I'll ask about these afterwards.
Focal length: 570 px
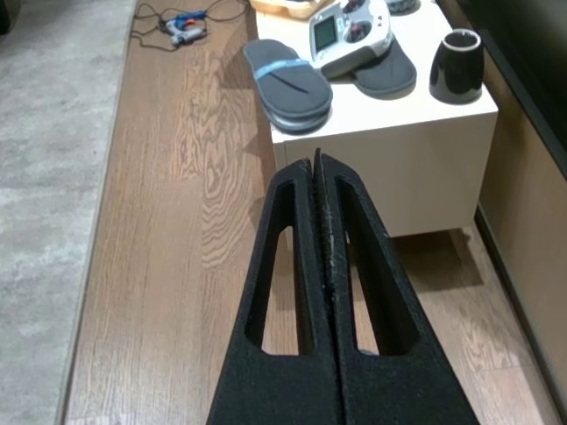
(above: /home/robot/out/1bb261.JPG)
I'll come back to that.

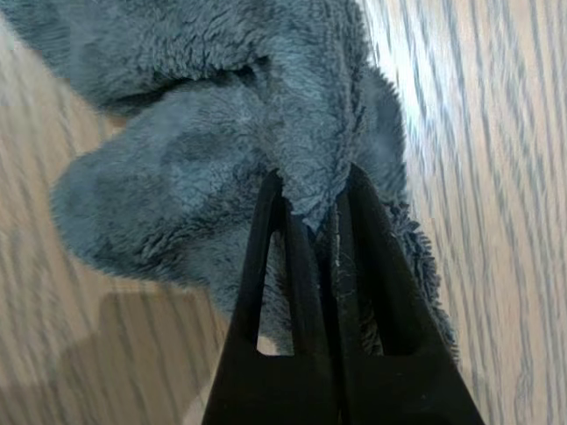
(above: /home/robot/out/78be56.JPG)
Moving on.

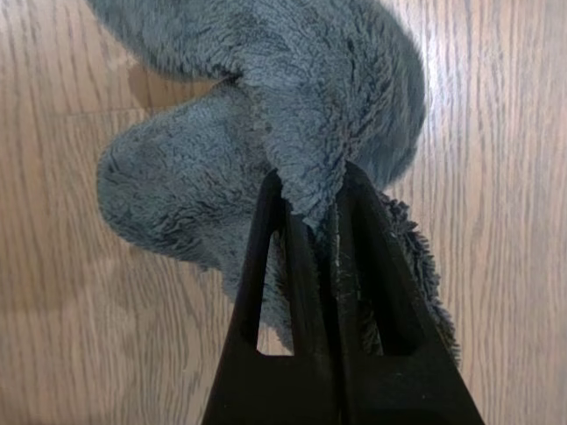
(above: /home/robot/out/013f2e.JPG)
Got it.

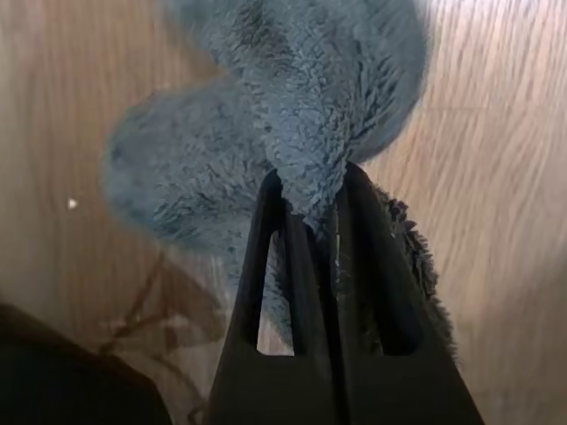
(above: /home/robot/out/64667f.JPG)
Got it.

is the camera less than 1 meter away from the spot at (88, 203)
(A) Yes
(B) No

(A)

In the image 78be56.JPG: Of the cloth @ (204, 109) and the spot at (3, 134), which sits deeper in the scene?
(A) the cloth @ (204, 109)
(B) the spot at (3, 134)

(B)

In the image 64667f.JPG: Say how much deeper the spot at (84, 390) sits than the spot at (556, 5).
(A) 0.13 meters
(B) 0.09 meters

(B)

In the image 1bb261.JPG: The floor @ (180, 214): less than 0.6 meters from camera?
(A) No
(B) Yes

(A)

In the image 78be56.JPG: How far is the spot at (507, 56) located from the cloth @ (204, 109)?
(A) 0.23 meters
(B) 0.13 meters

(B)

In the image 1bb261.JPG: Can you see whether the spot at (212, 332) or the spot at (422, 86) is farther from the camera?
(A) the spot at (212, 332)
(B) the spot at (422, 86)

(A)

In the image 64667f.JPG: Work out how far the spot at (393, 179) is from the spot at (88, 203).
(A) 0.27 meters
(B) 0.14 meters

(A)

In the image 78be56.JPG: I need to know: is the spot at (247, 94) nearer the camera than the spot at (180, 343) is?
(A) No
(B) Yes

(B)

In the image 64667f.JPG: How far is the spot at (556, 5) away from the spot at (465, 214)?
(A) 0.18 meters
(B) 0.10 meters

(A)

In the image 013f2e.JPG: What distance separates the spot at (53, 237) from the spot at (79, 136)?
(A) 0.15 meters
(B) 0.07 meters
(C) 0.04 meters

(B)

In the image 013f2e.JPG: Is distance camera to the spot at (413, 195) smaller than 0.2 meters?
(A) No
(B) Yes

(A)

